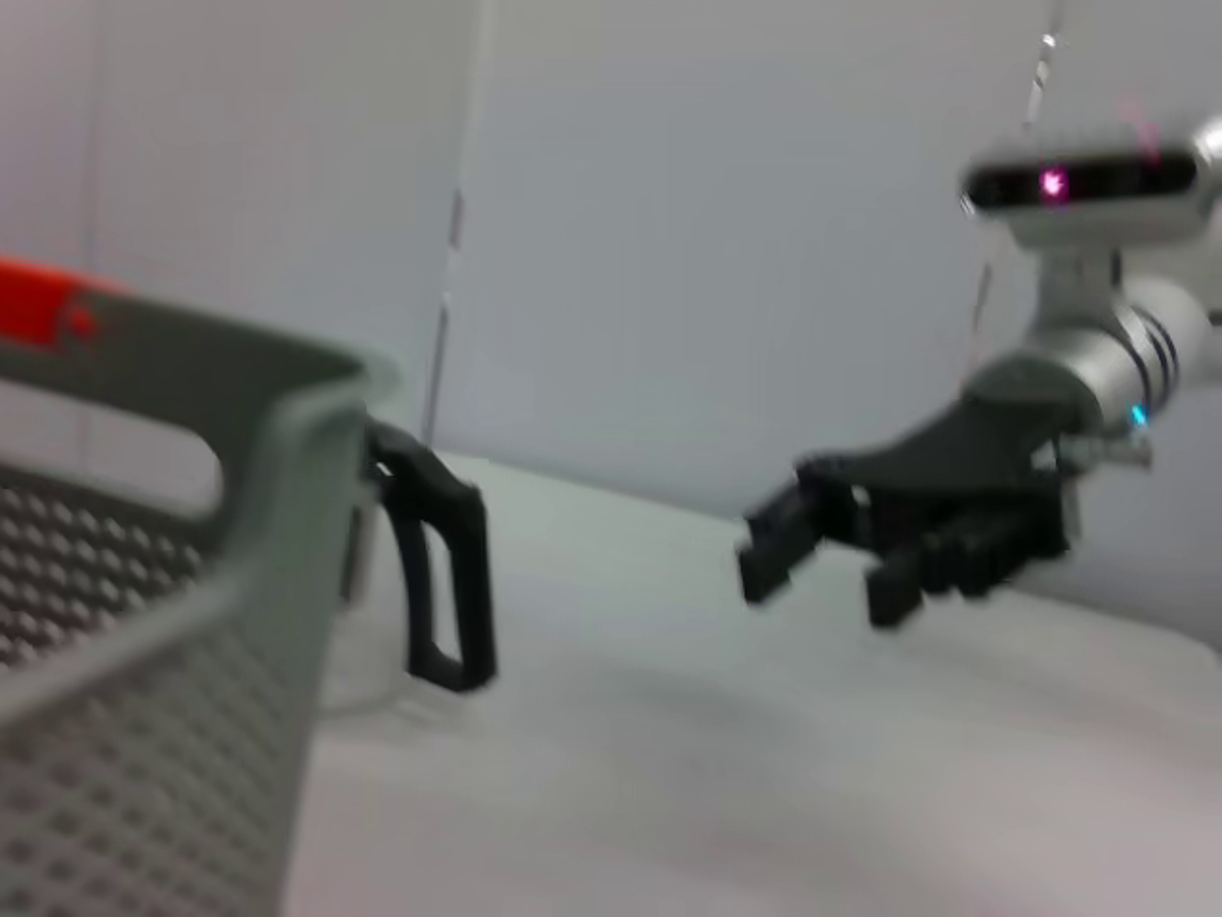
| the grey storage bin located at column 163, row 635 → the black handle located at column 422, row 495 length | 26.7 cm |
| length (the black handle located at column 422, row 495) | 10.9 cm |
